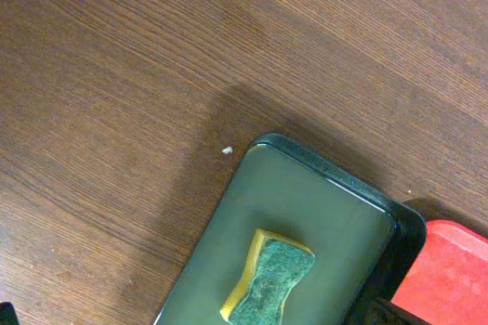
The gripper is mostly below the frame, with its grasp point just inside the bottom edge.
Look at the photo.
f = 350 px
Compute the distance along the gripper's forward axis from the finger tips to the sponge at pixel <268, 284>. Answer in inches. Answer in JSON.
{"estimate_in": 7.3}
How much do the fingers need to go left or right to get in line with the sponge at pixel <268, 284>? Answer in inches. Answer in JSON. Positive means right.
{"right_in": 2.7}
